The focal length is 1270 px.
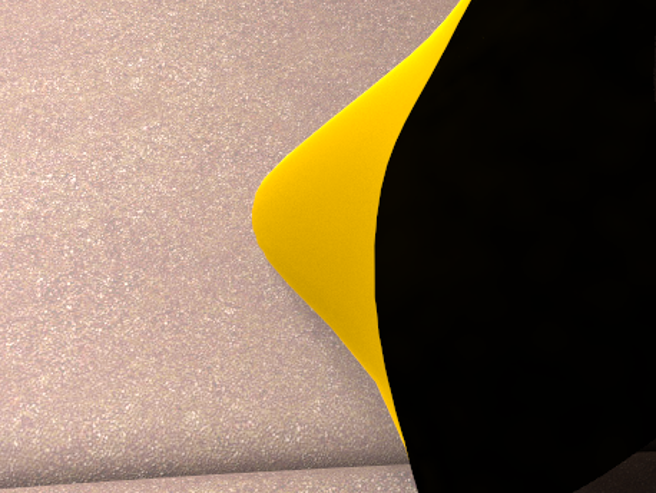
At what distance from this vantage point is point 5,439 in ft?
3.02

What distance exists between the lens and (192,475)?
37.6 inches

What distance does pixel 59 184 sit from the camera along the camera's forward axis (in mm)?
1052

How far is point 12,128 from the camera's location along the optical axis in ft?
3.55

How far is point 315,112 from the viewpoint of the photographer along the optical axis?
1.14 m

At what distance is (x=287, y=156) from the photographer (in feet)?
3.49

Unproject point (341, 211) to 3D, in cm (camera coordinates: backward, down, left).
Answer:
(-92, -3, -1)

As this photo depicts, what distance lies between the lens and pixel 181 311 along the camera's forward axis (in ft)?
3.27

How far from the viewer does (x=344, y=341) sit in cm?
96

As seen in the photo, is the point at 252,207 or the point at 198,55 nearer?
the point at 252,207

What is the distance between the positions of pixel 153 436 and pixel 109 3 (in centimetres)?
45

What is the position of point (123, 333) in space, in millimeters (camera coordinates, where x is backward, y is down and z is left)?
(-978, 65, 153)

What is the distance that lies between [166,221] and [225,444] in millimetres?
199

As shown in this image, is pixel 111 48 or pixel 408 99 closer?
pixel 408 99

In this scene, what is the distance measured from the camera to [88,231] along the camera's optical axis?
1028 millimetres

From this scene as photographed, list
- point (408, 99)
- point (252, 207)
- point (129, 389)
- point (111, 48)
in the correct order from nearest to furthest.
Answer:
1. point (408, 99)
2. point (129, 389)
3. point (252, 207)
4. point (111, 48)

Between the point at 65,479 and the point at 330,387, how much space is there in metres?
0.20

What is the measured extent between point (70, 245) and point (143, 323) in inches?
3.6

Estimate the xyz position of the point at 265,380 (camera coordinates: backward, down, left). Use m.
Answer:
(-0.97, 0.10, 0.05)

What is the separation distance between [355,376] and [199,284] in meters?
0.14

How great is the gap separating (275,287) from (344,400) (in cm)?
11

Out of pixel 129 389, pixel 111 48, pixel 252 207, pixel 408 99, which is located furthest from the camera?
pixel 111 48

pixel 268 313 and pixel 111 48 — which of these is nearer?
pixel 268 313
